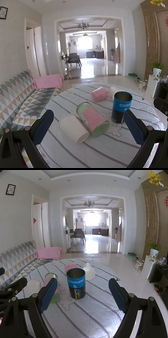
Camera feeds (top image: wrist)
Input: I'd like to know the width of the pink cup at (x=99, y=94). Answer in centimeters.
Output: 8.2 centimeters
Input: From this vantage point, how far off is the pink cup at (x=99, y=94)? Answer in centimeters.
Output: 40.8 centimeters
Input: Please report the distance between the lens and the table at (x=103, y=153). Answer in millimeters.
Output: 183 millimeters
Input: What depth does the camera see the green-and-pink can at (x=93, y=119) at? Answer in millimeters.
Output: 247 millimeters
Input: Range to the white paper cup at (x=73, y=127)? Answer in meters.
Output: 0.224 meters
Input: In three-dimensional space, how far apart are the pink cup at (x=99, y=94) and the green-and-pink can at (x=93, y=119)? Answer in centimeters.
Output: 17.7 centimeters
